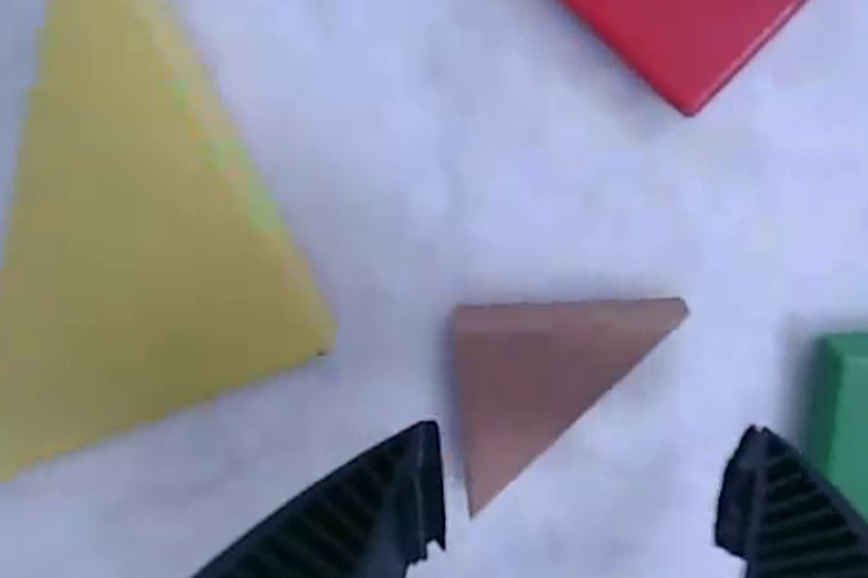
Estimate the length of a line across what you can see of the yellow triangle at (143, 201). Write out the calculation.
Actual span ~ 4.0 cm
Edge pixels: (16, 179), (286, 227)
Apparent span = sqrt((286 - 16)**2 + (227 - 179)**2) = 274 px
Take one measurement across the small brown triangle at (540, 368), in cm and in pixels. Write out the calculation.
Actual span ~ 2.3 cm
Edge pixels: (480, 303), (583, 414)
Apparent span = sqrt((583 - 480)**2 + (414 - 303)**2) = 151 px
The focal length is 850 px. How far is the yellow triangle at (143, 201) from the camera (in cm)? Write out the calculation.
Depth = focal length * actual span / apparent span = 850 * 4.0 / 274 = 12.4 cm
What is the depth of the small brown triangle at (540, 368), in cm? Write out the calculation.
Depth = focal length * actual span / apparent span = 850 * 2.3 / 151 = 12.9 cm
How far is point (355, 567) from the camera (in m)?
0.10
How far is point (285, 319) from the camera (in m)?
0.13
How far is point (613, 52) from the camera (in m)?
0.11
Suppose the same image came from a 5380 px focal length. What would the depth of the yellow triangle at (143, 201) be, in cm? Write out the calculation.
Depth = focal length * actual span / apparent span = 5380 * 4.0 / 274 = 78.5 cm
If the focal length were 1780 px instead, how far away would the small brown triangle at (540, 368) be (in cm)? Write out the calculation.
Depth = focal length * actual span / apparent span = 1780 * 2.3 / 151 = 27.1 cm
